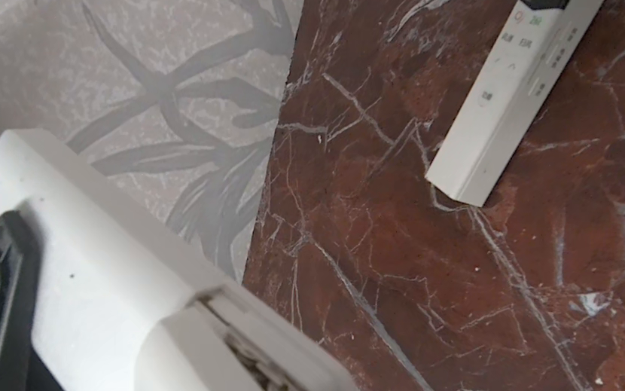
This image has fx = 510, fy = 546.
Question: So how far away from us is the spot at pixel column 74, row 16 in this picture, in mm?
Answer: approx. 535 millimeters

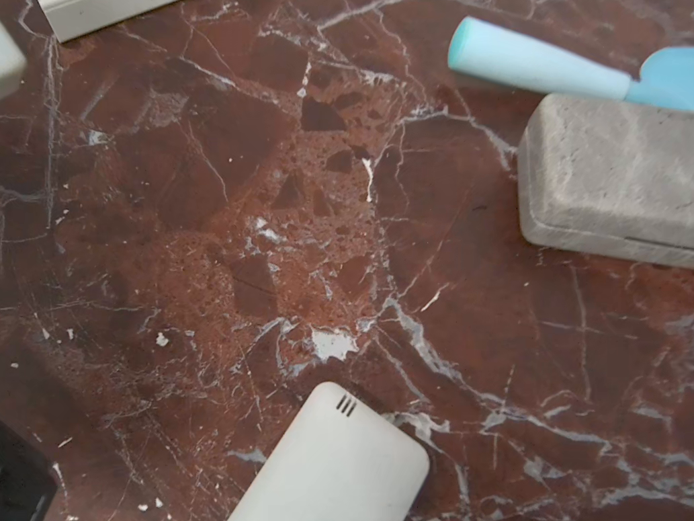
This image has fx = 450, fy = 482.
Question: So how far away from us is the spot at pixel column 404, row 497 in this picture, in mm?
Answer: approx. 165 millimeters

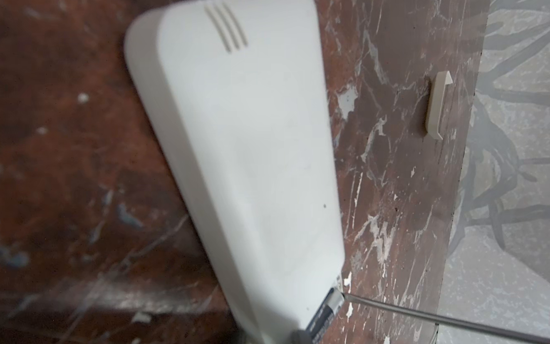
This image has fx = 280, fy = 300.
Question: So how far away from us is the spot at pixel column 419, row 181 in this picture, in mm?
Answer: approx. 294 millimeters

